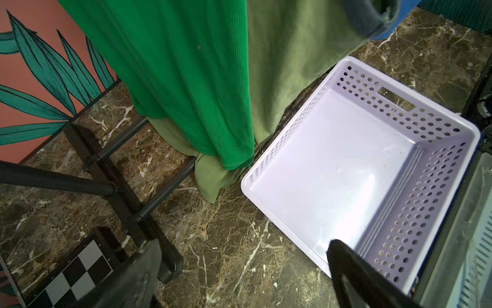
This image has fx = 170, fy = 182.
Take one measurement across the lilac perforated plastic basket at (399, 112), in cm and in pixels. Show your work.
Actual size ≈ 33.9 cm
Opposite edges: (311, 260), (408, 87)
Size in the image = √((408 − 311)² + (260 − 87)²) = 198 px
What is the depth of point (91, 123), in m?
0.429
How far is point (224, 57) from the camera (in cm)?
16.2
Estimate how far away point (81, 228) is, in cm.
35.0
